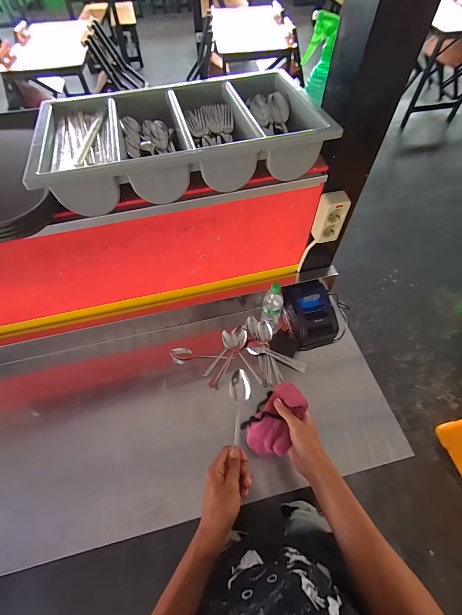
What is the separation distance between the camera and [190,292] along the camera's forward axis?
0.80 metres

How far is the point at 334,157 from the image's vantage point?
1.792 feet

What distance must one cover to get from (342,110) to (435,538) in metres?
1.69

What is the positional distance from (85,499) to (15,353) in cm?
45.9

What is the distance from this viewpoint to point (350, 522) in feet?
1.35

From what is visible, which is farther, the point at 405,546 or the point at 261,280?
the point at 405,546

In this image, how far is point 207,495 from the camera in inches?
16.65

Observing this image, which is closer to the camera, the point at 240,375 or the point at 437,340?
the point at 240,375

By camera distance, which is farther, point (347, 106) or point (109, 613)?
point (109, 613)

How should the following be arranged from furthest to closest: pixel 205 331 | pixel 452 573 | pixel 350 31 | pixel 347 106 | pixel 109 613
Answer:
1. pixel 452 573
2. pixel 109 613
3. pixel 205 331
4. pixel 347 106
5. pixel 350 31

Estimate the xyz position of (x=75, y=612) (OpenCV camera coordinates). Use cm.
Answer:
(-54.5, 106.9, 98.9)

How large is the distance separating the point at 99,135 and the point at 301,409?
2.063 feet

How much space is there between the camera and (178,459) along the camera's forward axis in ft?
2.17

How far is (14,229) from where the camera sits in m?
0.44

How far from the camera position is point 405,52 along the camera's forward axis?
432 millimetres

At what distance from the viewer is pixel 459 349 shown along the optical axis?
177.8 cm

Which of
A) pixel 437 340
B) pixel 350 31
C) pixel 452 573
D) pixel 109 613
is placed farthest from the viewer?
pixel 437 340

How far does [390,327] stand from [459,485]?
82.7cm

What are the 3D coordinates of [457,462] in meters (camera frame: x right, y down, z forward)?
(1.084, 0.740, 1.349)

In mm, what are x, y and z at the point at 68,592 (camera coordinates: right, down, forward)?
(-578, 1016, 1005)

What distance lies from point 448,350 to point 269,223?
5.967 ft

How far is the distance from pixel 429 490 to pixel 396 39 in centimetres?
168.2

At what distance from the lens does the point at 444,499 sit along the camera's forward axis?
1.30 metres
